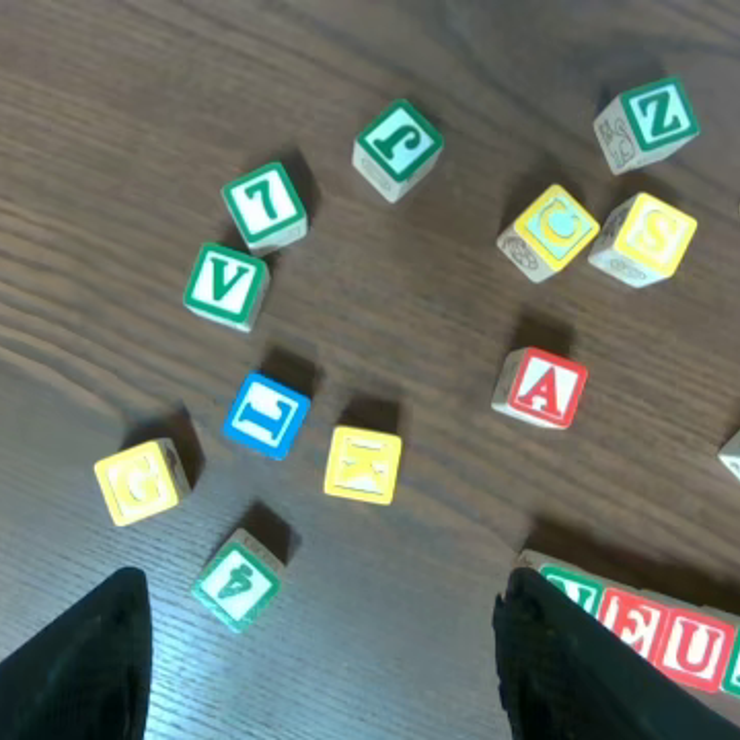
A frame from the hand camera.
Query: A list of the two items meant to run from right to left was accidentally written left to right. Which item heads that mistaken list, the yellow cube @ column 358, row 475 or the red-lettered wooden cube @ column 541, row 381?
Result: The yellow cube.
Query: If a visual-servo error is the red-lettered wooden cube @ column 541, row 381's pixel position minus the yellow cube @ column 358, row 475's, does the x part of that error point right or left?
Result: Right.
Query: Would cropping away the left half of this picture keep the yellow-topped cube @ column 549, row 235 in view?
Result: Yes.
